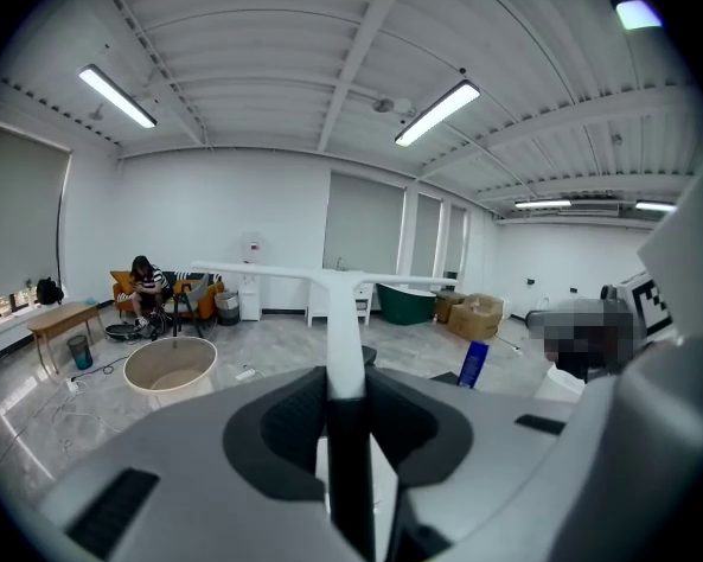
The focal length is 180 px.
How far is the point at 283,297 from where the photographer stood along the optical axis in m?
2.778

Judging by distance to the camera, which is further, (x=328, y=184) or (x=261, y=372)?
(x=328, y=184)

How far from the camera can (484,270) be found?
165.12 inches

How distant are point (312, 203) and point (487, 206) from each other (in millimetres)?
4077

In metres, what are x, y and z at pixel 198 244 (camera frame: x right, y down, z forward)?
(-2.332, -0.564, 2.185)

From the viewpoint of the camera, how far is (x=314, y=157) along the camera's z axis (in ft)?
8.285

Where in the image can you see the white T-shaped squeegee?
[345,336]

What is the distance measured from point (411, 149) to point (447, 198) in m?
1.623

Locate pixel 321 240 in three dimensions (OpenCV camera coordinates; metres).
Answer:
(-0.477, -0.666, 2.827)

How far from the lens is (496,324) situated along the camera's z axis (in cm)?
258.6

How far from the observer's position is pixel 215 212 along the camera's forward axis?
7.205ft

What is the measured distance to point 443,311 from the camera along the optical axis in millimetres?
3087

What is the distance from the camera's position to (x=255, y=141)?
2.035m

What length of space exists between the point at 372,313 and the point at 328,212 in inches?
77.58

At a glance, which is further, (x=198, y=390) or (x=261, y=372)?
(x=261, y=372)

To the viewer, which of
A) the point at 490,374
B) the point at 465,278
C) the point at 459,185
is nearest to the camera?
the point at 490,374

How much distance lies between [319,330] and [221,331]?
1.318 meters

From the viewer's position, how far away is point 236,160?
2.141 metres
